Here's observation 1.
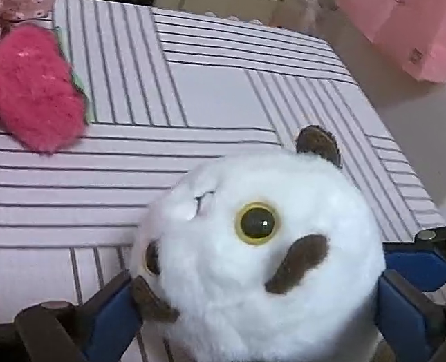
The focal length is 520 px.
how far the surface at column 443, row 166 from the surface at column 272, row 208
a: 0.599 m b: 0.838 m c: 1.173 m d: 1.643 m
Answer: b: 0.838 m
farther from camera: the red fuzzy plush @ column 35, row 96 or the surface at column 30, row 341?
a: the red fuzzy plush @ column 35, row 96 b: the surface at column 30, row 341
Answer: a: the red fuzzy plush @ column 35, row 96
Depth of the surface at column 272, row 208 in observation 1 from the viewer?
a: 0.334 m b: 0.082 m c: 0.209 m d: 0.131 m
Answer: d: 0.131 m
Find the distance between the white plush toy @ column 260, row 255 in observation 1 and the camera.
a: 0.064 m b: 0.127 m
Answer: b: 0.127 m
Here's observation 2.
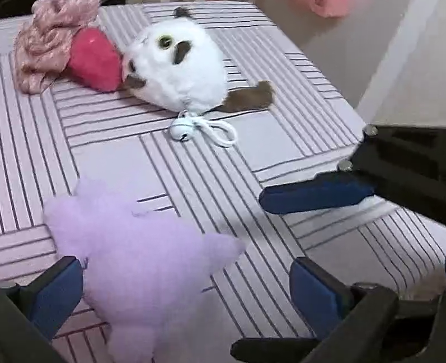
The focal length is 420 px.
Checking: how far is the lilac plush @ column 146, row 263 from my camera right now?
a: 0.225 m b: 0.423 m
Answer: a: 0.225 m
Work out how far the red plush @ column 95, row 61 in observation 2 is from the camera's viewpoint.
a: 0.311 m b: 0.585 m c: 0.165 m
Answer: a: 0.311 m
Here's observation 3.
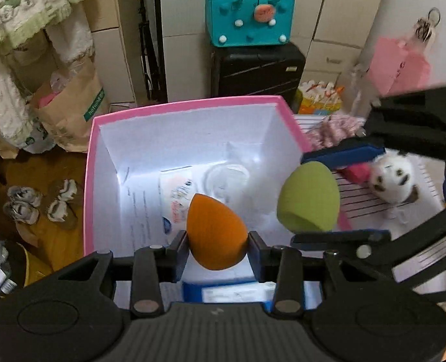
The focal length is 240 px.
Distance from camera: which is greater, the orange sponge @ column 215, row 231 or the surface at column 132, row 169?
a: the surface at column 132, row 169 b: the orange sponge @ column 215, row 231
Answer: a: the surface at column 132, row 169
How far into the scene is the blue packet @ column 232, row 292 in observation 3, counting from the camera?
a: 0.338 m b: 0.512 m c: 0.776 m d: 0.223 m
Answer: d: 0.223 m
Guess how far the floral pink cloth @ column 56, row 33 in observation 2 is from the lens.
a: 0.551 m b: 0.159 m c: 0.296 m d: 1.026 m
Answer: c: 0.296 m
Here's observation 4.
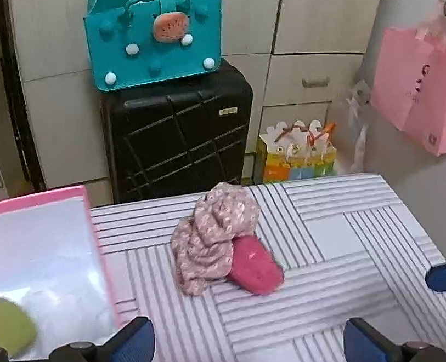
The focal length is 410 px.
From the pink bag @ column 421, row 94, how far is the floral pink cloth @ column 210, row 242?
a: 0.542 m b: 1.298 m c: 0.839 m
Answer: c: 0.839 m
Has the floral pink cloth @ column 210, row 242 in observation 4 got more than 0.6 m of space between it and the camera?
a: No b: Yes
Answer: a: No
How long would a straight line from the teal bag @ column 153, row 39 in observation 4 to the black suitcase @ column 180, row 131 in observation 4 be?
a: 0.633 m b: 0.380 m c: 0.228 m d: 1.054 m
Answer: c: 0.228 m
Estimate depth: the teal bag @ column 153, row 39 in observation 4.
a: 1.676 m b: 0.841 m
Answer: b: 0.841 m
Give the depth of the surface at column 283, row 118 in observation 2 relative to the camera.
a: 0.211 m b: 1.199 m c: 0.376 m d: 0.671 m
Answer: c: 0.376 m
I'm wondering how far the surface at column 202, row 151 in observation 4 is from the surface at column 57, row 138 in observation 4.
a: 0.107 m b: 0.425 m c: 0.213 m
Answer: b: 0.425 m
